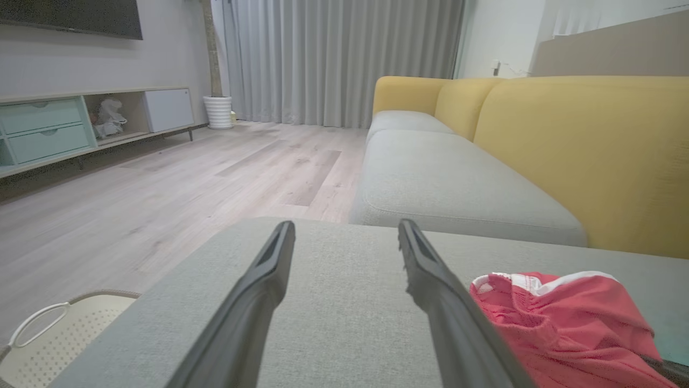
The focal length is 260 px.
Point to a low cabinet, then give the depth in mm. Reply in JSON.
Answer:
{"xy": [54, 129], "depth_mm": 1416}

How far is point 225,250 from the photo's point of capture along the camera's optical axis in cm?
40.2

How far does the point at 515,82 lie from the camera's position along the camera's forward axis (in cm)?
119.1

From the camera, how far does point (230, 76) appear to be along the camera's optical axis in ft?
12.10

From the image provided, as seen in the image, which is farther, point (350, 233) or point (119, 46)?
point (119, 46)

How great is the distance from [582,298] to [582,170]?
631 millimetres

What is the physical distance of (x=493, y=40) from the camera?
2111 mm

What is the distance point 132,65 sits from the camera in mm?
2187

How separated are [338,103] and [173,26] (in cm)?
202.8

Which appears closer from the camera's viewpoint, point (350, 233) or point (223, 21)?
point (350, 233)

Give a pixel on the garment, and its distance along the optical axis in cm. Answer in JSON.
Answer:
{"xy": [560, 317], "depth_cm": 23.3}

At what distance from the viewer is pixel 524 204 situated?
640 mm

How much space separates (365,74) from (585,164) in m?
3.29

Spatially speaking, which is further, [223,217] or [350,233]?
[223,217]

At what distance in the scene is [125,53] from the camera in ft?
6.92

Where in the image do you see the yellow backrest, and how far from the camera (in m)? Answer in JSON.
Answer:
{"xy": [591, 151], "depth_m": 0.659}

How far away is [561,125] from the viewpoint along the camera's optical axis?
2.584 feet

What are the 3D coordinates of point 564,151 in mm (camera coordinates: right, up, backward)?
(653, 160, -759)

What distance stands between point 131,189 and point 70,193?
0.31 m

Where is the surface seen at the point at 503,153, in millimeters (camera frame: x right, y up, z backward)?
(697, 230, -1142)
